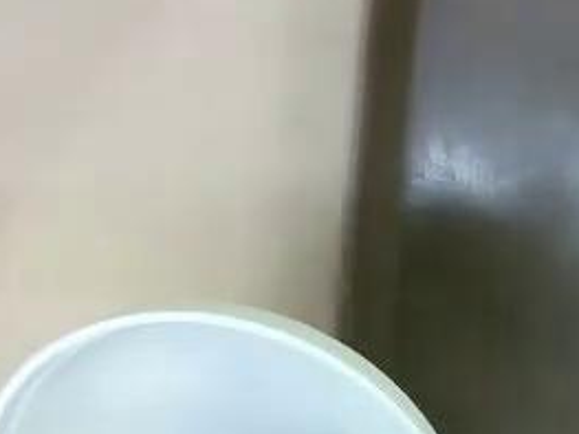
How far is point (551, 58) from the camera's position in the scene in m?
0.31

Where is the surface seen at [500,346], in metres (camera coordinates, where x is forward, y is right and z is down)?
(0.328, 0.090, 0.055)

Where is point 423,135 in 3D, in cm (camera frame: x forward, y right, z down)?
(32.6, 5.4, -3.4)

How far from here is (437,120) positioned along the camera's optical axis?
1.064 ft

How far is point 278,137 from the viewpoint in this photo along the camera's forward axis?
1.126 ft

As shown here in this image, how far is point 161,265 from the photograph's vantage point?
363mm

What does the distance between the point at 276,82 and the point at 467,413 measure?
0.17 metres

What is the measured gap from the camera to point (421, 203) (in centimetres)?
32.9

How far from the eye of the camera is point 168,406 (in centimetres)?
18.1

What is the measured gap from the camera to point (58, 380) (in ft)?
0.58

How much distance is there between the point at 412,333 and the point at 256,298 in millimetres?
71

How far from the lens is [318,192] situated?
0.34 metres

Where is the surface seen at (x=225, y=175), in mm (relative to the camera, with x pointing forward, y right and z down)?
(351, -28, -19)

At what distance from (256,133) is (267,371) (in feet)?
0.61

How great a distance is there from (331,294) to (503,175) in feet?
0.29

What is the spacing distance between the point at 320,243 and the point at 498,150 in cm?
8.5

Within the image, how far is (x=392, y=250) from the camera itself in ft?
1.09

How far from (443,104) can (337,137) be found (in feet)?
0.15
